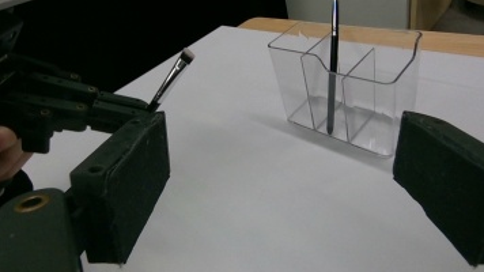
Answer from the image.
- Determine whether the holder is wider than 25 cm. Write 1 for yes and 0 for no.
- 0
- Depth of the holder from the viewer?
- I'd estimate 28.6 cm.
